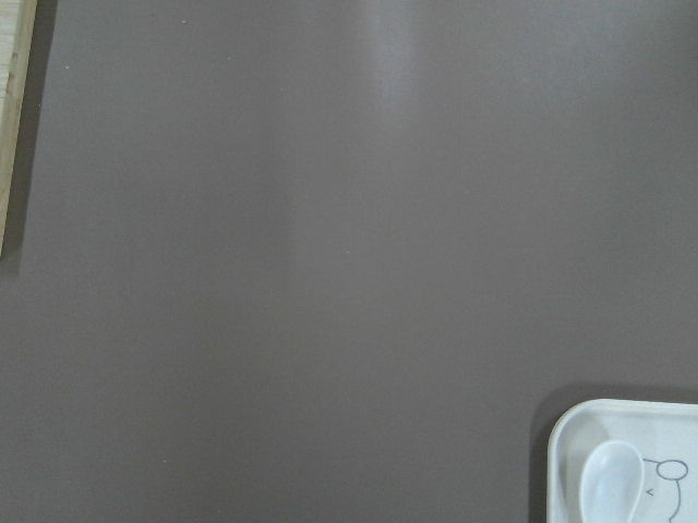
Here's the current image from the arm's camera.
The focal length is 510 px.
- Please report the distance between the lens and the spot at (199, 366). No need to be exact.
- Maybe 0.32 meters.
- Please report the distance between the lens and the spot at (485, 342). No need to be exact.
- Maybe 0.32 meters.
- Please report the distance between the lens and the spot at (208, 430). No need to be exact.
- Maybe 0.32 meters.
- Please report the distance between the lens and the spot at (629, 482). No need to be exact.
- Maybe 0.29 meters.
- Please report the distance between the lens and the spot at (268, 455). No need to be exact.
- Maybe 0.31 meters.
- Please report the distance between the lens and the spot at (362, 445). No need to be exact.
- Maybe 0.31 meters.
